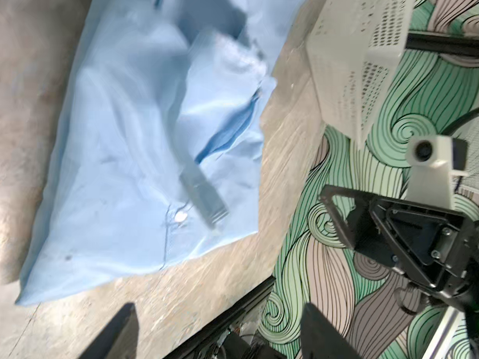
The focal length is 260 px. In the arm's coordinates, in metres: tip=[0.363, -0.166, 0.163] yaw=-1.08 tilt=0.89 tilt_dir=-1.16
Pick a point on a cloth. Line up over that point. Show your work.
Cloth: at (150, 195)
Where the gripper would land: (70, 191)
Gap right in the picture ≈ 0.056 m
Gap up in the picture ≈ -0.039 m
Picture right, in the arm's axes = (cos(yaw), sin(yaw)) = (cos(-1.08), sin(-1.08)) = (0.471, -0.882)
Picture up, in the arm's axes = (-sin(yaw), cos(yaw)) = (0.882, 0.471)
Move = gap right × picture right + gap up × picture up = 0.056 × (0.471, -0.882) + (-0.039) × (0.882, 0.471) = (-0.008, -0.068) m
New position = tip + move = (0.363, -0.166) + (-0.008, -0.068) = (0.355, -0.234) m
Distance to move = √((-0.008)² + (-0.068)²) = 0.068 m
Already lined up (within 0.02 m)? 0.068 ≥ 0.02, so no
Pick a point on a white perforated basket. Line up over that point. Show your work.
White perforated basket: at (356, 39)
Where the gripper would land: (70, 191)
Gap right in the picture ≈ 0.386 m
Gap up in the picture ≈ 0.045 m
Picture right, in the arm's axes = (cos(yaw), sin(yaw)) = (cos(-1.08), sin(-1.08)) = (0.471, -0.882)
Picture up, in the arm's axes = (-sin(yaw), cos(yaw)) = (0.882, 0.471)
Move = gap right × picture right + gap up × picture up = 0.386 × (0.471, -0.882) + 0.045 × (0.882, 0.471) = (0.221, -0.319) m
New position = tip + move = (0.363, -0.166) + (0.221, -0.319) = (0.584, -0.485) m
Distance to move = √(0.221² + (-0.319)²) = 0.388 m
Already lined up (within 0.02 m)? 0.388 ≥ 0.02, so no
